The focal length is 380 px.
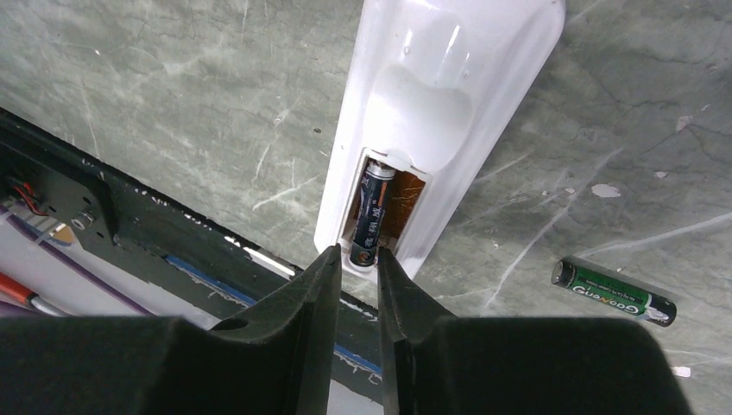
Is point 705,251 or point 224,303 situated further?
point 224,303

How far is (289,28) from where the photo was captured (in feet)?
0.412

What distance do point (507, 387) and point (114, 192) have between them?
0.277 metres

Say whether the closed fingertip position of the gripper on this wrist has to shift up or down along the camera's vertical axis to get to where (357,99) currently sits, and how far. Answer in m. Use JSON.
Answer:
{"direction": "up", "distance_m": 0.050}

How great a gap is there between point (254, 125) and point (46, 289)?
0.484 m

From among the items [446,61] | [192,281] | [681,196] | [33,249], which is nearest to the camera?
[446,61]

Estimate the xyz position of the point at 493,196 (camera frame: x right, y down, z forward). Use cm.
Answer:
(4.5, -0.3, 14.0)

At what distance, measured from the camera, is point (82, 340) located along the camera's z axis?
3.2 centimetres

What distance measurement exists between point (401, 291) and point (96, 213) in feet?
0.815

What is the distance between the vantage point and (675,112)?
10.1 cm

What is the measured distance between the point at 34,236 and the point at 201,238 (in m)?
0.215

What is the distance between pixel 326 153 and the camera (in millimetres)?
156

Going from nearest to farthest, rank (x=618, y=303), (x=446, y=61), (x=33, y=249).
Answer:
(x=446, y=61)
(x=618, y=303)
(x=33, y=249)

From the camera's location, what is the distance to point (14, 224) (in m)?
0.324

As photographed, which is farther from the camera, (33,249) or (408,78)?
(33,249)

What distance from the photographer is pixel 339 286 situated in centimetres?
14.1

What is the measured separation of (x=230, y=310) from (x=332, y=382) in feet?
0.342

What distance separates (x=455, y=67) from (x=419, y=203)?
0.048 metres

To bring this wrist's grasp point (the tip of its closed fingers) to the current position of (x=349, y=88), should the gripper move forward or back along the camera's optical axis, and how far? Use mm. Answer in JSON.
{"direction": "back", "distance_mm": 36}

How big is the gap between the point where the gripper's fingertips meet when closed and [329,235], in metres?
0.016

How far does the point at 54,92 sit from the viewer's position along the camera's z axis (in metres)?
0.198

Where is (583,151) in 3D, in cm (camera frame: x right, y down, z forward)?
(6.6, -1.7, 11.7)

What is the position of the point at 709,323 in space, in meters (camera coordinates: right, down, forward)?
(0.129, 0.045, 0.142)

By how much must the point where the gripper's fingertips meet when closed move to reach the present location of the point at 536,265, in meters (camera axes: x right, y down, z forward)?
(0.073, 0.006, 0.005)

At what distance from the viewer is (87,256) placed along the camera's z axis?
33.0 centimetres

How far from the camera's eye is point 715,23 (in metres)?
0.087

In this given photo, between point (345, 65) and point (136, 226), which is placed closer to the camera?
point (345, 65)
